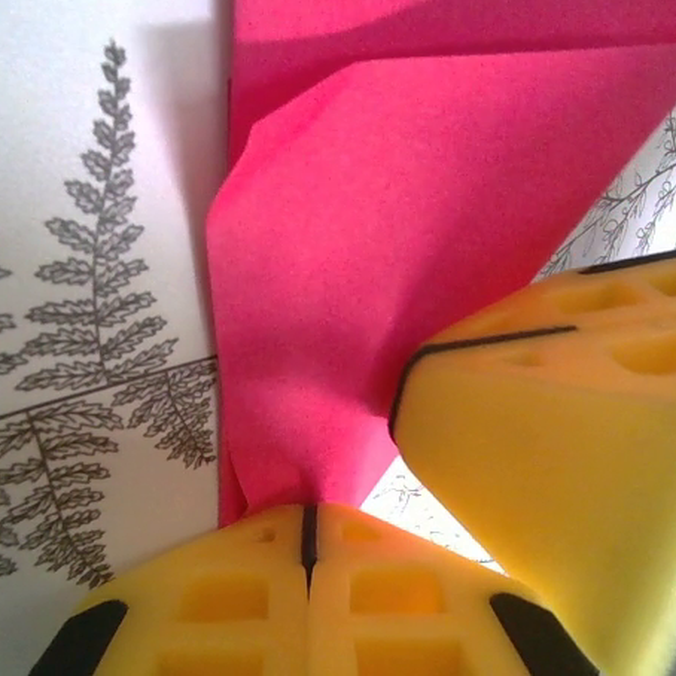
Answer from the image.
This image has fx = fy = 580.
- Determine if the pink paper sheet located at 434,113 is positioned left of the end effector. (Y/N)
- N
